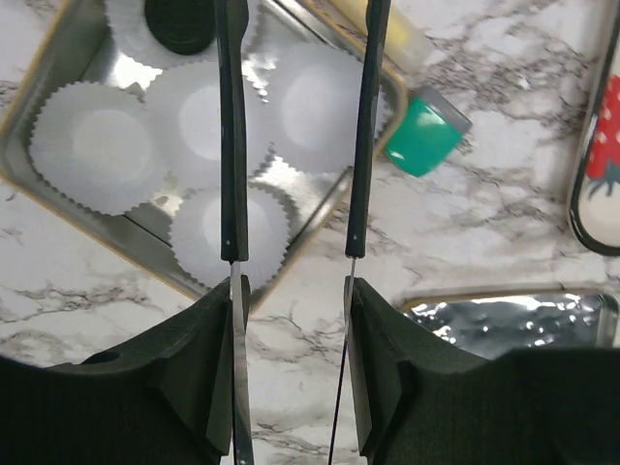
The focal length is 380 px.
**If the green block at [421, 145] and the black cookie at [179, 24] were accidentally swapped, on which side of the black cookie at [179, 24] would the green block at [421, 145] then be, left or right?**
left

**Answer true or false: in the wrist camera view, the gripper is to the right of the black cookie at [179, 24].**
true

